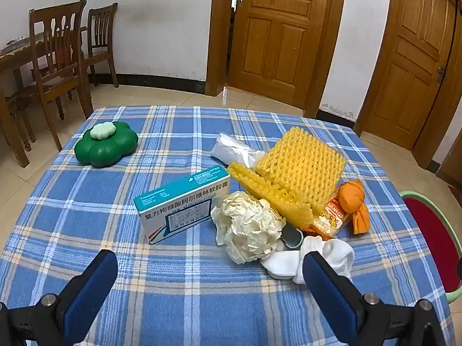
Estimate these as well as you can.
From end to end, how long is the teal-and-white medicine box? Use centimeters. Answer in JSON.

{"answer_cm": 8.8}

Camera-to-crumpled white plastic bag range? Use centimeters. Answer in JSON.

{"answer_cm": 27.3}

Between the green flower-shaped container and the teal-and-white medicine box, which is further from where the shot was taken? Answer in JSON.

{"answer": "green flower-shaped container"}

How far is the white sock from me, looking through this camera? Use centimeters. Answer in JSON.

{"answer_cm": 17.6}

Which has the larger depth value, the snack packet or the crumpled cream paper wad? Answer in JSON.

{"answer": "snack packet"}

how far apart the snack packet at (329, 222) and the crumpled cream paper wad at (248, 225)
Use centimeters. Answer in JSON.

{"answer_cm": 10.0}

